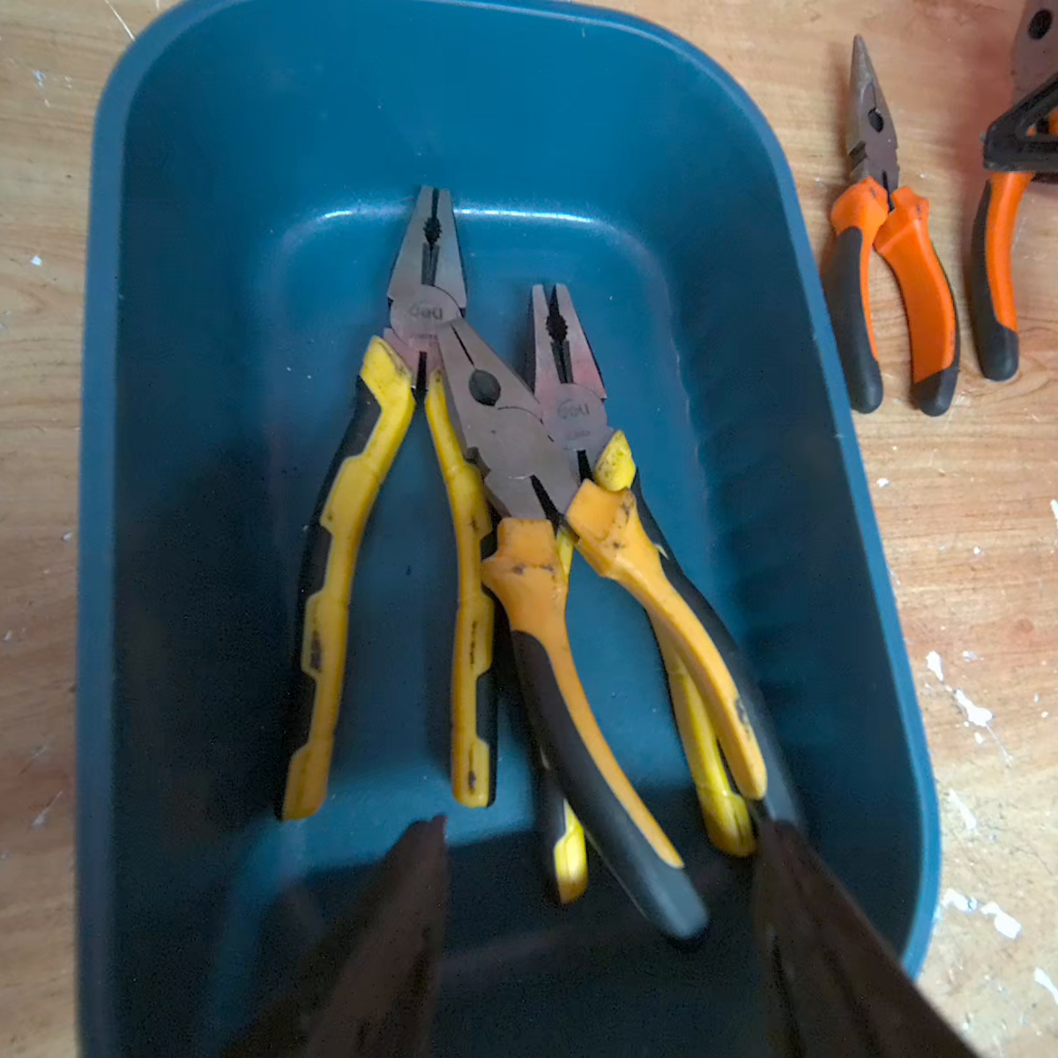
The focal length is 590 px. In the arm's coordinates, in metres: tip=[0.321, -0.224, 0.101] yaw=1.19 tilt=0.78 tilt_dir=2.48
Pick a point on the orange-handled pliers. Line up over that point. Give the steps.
Orange-handled pliers: at (879, 214)
Where the gripper would land: (517, 777)
Offset right in the picture: about 0.135 m
Offset up in the picture: about 0.191 m
Picture right, in the arm's axes = (cos(yaw), sin(yaw)) = (cos(1.19), sin(1.19)) = (0.372, 0.928)
Picture up, in the arm's axes = (-sin(yaw), cos(yaw)) = (-0.928, 0.372)
Move = offset right * picture right + offset up * picture up = 0.135 * (0.372, 0.928) + 0.191 * (-0.928, 0.372) = (-0.127, 0.196) m
New position = tip + move = (0.321, -0.224) + (-0.127, 0.196) = (0.194, -0.028) m
Length of the move = sqrt((-0.127)^2 + 0.196^2) = 0.234 m
Already lined up (within 0.02 m)? 0.234 >= 0.02, so no
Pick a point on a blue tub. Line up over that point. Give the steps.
Blue tub: at (279, 119)
Where the gripper would land: (517, 777)
Offset right in the picture: about -0.075 m
Offset up in the picture: about 0.162 m
Picture right, in the arm's axes = (cos(yaw), sin(yaw)) = (cos(1.19), sin(1.19)) = (0.372, 0.928)
Picture up, in the arm's axes = (-sin(yaw), cos(yaw)) = (-0.928, 0.372)
Move = offset right * picture right + offset up * picture up = -0.075 * (0.372, 0.928) + 0.162 * (-0.928, 0.372) = (-0.178, -0.009) m
New position = tip + move = (0.321, -0.224) + (-0.178, -0.009) = (0.143, -0.233) m
Length of the move = sqrt((-0.178)^2 + (-0.009)^2) = 0.178 m
Already lined up (within 0.02 m)? 0.178 >= 0.02, so no
